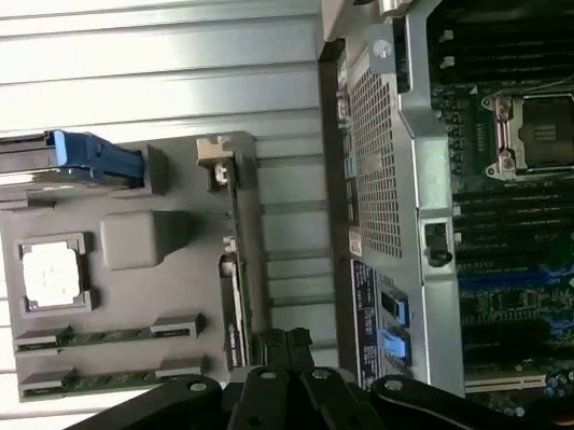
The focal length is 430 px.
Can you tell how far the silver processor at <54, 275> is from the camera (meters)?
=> 0.328 m from the camera.
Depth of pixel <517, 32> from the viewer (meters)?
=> Roughly 0.351 m.
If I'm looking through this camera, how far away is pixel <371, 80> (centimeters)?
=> 25.5 cm or so.
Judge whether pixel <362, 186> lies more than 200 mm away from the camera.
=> yes
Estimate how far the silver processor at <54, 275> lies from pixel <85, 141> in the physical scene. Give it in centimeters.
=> 17.5 cm or so.
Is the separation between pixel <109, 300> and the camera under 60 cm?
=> yes
